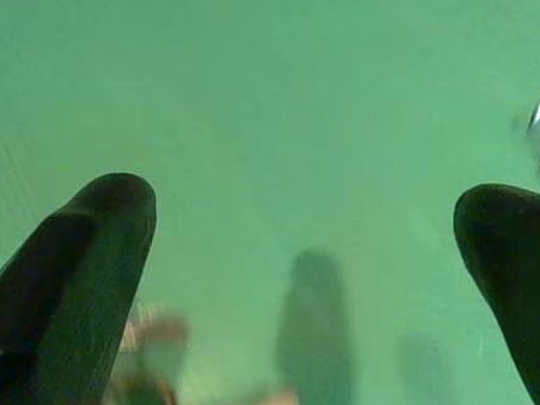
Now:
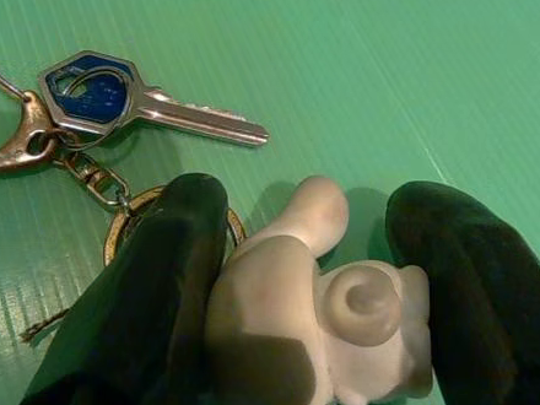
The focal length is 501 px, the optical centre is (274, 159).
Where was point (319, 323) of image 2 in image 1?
out of view
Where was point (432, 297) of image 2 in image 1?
out of view
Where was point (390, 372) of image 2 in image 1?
out of view
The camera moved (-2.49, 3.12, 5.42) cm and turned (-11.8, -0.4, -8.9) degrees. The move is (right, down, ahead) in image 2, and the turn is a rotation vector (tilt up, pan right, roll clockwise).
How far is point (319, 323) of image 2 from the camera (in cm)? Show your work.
In image 1: out of view, so can't triangulate
Depth by eye ≈ 7.7 cm
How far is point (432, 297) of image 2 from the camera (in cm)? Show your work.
In image 1: out of view, so can't triangulate
Depth by eye ≈ 8.3 cm
